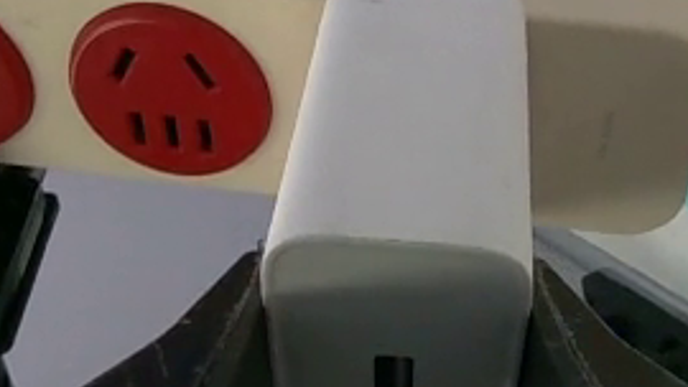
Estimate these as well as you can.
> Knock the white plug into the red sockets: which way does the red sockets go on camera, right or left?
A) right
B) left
B) left
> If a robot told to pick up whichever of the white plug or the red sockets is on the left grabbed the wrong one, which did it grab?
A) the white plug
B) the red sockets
A) the white plug
